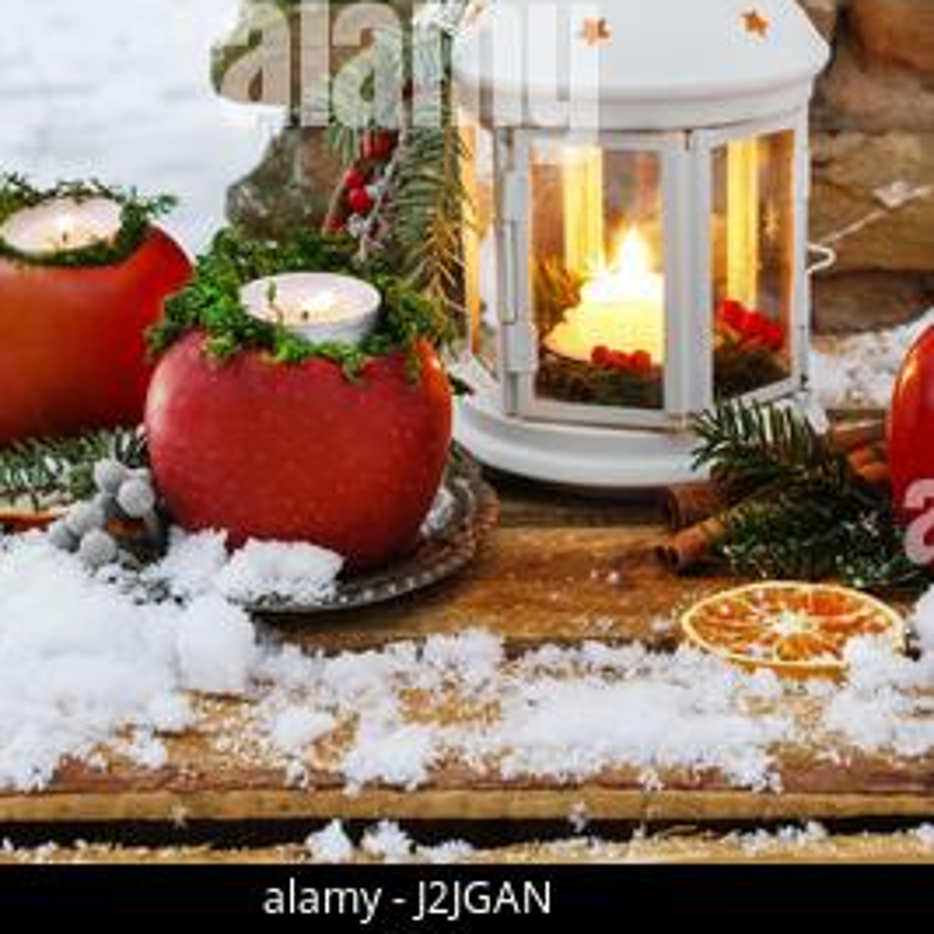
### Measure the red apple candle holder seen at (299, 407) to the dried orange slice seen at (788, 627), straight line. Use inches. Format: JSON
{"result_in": 5.6}

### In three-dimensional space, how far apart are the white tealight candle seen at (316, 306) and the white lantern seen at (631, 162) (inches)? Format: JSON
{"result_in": 4.0}

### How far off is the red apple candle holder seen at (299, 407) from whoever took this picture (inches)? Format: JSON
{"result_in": 36.2}

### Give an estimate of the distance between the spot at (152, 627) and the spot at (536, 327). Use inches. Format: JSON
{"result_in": 6.6}

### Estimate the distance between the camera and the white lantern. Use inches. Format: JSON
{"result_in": 38.8}

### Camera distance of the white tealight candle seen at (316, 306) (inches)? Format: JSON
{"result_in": 37.6}

